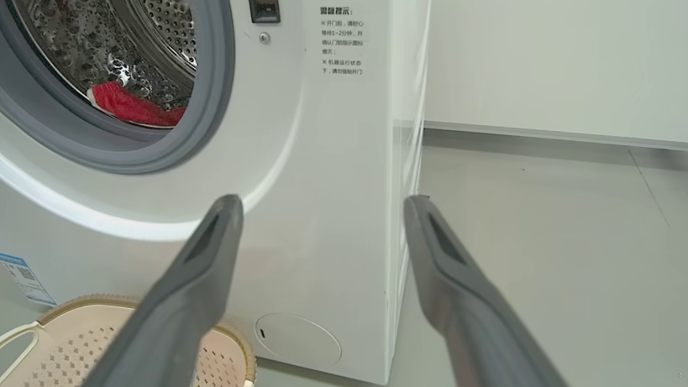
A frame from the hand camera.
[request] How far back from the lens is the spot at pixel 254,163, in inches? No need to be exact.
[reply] About 15 in.
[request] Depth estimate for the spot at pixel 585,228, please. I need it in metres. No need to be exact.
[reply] About 0.77 m.
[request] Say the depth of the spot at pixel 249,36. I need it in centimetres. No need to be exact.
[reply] About 30 cm.
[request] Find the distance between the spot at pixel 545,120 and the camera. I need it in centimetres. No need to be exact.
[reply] About 88 cm.
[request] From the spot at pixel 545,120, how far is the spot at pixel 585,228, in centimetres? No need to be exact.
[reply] About 24 cm.
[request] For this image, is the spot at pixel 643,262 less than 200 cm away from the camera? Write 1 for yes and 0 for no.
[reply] 1
